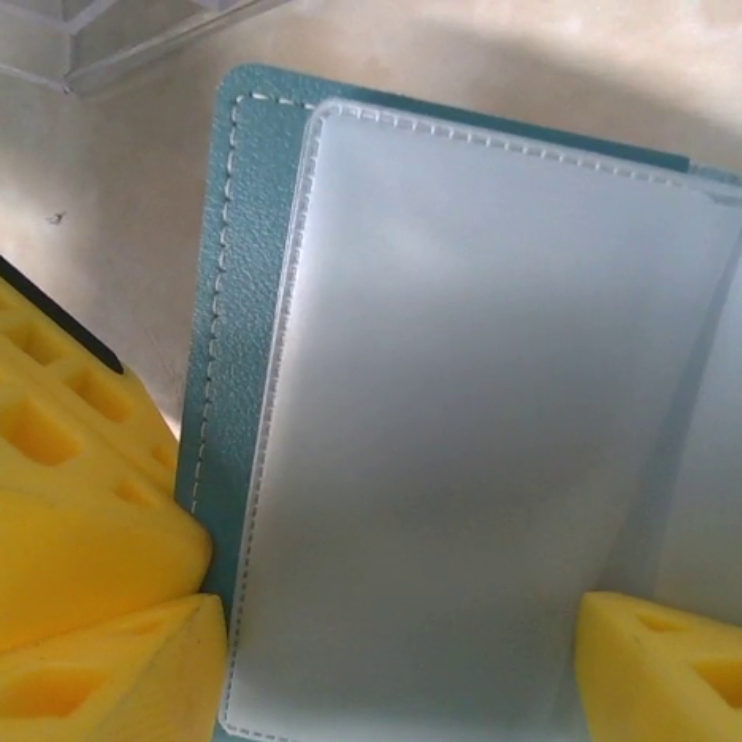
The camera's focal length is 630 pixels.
three-part fingertip move to the grained teal cover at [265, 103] (inches): left by 0.7, then up by 2.8, then forward by 0.7
